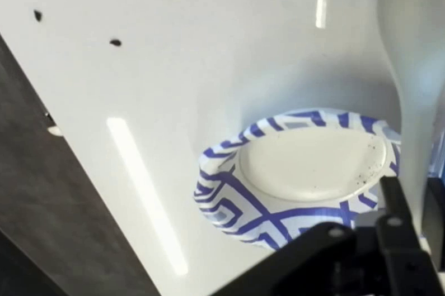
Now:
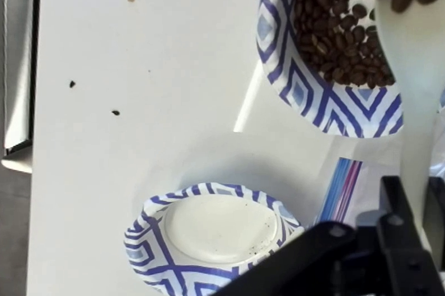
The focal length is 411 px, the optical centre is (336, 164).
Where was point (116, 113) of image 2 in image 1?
[116, 43]
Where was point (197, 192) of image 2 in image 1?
[260, 133]
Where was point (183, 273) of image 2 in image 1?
[283, 221]
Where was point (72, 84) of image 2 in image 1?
[38, 15]
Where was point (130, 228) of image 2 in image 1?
[196, 191]
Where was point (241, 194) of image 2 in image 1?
[322, 123]
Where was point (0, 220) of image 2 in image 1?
hidden
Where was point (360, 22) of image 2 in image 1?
out of view
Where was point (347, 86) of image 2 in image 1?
out of view
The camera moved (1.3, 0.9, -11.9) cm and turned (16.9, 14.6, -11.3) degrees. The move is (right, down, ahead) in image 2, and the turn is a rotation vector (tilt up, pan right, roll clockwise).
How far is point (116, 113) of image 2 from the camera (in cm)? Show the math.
Same point in image 1: (116, 43)
Lens distortion: small
With the camera's turn undone = (116, 43) rotated by (-16.9, -14.6, 11.3) degrees = (-1, 101)
Parallax in x = -1 - 116 = -117 px
Pixels from centre = -1 - 336 = -337 px
Depth = (focal length * move right - pixels from centre * move ahead) / parallax = (411 * 1.3 - (-337) * (-11.9)) / (-117) = (534.3 - 4010.3) / (-117) = -3476 / (-117) = 29.7 cm
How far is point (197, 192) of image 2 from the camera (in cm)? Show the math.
Same point in image 1: (260, 133)
Lens distortion: small
With the camera's turn undone = (260, 133) rotated by (-16.9, -14.6, 11.3) degrees = (137, 231)
Parallax in x = 137 - 197 = -60 px
Pixels from centre = 137 - 336 = -199 px
Depth = (focal length * move right - pixels from centre * move ahead) / parallax = (411 * 1.3 - (-199) * (-11.9)) / (-60) = (534.3 - 2368.1) / (-60) = -1833.8 / (-60) = 30.6 cm
